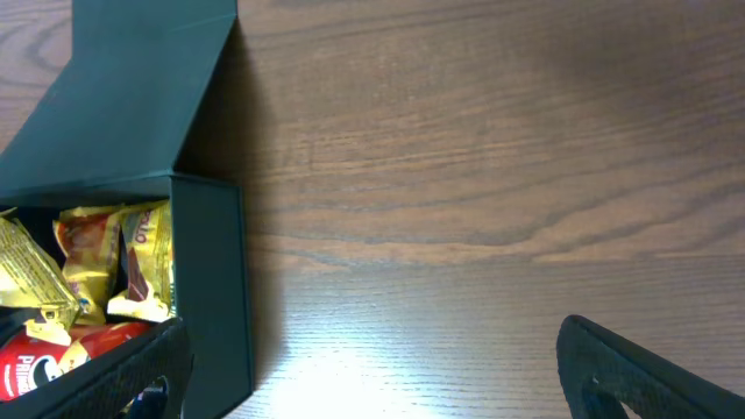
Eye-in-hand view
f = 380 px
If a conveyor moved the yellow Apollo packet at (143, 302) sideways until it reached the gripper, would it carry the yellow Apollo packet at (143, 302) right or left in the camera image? right
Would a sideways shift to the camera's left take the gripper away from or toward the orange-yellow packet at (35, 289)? toward
